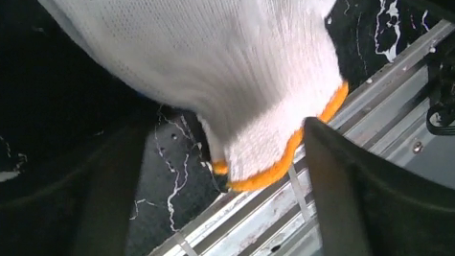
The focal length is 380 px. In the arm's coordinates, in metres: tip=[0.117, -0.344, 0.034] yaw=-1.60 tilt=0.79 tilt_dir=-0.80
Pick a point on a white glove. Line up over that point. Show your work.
White glove: pixel (214, 16)
Going straight down, the gripper lands at: (216, 119)
Gap right in the picture ≈ 0.003 m
Gap up in the picture ≈ 0.041 m
Picture right, in the arm's axes = (cos(yaw), sin(yaw)) = (cos(-1.60), sin(-1.60)) = (-0.029, -1.000)
Picture up, in the arm's axes = (-sin(yaw), cos(yaw)) = (1.000, -0.029)
Move = gap right × picture right + gap up × picture up = 0.003 × (-0.029, -1.000) + 0.041 × (1.000, -0.029) = (0.041, -0.004) m
Target = tip + move = (0.117, -0.344) + (0.041, -0.004) = (0.158, -0.348) m
Length of the move = √(0.041² + (-0.004)²) = 0.041 m
Lined up before the move (within 0.02 m)? 0.041 ≥ 0.02, so no
